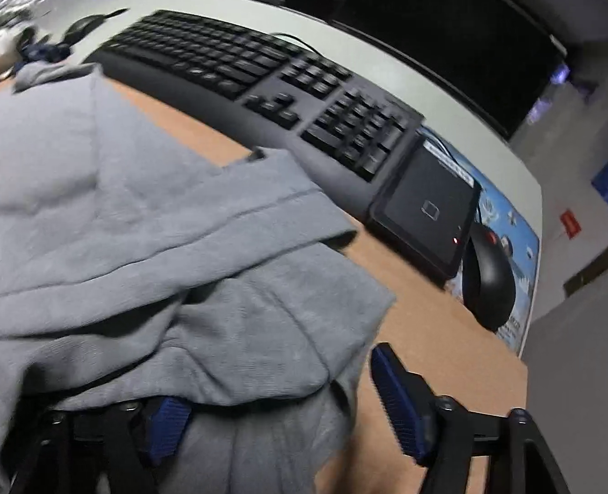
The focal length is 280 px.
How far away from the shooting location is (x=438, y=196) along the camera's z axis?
23.6 centimetres

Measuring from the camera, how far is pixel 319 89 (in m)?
0.255

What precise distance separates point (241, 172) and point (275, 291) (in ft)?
0.275

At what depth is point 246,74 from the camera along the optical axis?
250mm

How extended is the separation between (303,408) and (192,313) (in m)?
0.076

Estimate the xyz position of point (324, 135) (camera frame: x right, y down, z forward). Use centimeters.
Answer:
(1.9, -9.8, 23.4)

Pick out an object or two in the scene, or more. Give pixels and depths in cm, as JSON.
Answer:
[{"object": "bunched grey shirt", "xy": [147, 253], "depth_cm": 12.5}, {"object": "black card reader", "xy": [429, 207], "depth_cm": 22.8}, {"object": "dark mouse", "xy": [490, 275], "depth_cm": 21.7}]

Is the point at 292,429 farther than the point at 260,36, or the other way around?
the point at 260,36

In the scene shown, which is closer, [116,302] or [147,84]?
[116,302]

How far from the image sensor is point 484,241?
0.229 meters

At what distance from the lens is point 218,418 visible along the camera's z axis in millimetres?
120

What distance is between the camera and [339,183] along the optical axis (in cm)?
23.1

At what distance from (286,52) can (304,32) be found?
0.170 m

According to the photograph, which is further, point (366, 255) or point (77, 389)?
point (366, 255)

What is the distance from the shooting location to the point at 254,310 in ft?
0.426

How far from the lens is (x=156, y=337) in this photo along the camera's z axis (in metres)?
0.111

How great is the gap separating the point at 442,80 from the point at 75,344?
0.638 meters

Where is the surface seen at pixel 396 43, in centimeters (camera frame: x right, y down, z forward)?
(19.2, -41.4, 43.5)
